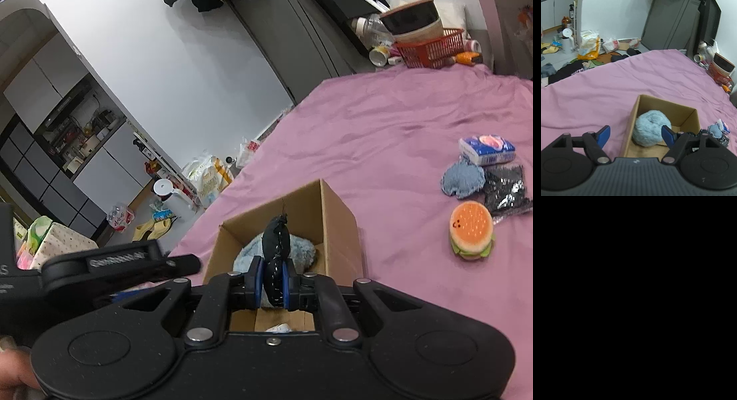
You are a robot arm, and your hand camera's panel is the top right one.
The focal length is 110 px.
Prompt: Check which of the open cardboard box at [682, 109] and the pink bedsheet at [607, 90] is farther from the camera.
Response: the pink bedsheet

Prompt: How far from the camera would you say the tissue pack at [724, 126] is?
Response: around 32.6 cm

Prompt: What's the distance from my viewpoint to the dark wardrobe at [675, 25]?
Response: around 106.3 cm

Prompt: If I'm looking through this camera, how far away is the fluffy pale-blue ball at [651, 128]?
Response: around 22.8 cm

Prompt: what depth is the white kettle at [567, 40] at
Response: around 93.3 cm

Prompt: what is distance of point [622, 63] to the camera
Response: around 44.3 cm

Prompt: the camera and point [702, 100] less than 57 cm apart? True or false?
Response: true

